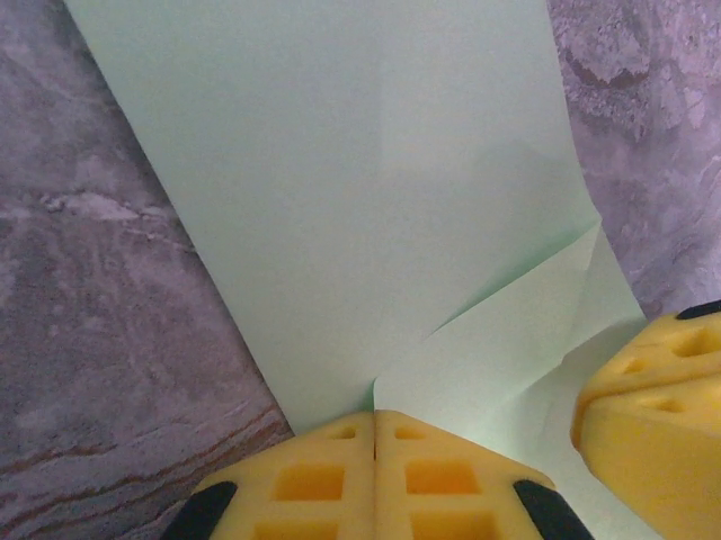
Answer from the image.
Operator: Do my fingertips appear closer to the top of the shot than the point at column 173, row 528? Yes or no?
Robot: Yes.
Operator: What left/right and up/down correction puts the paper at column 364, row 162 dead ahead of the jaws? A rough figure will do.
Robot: Adjust 0.00 m left and 0.05 m up.
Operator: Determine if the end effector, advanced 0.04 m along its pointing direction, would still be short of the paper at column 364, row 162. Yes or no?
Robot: No.
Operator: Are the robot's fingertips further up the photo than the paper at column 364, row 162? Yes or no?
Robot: No.
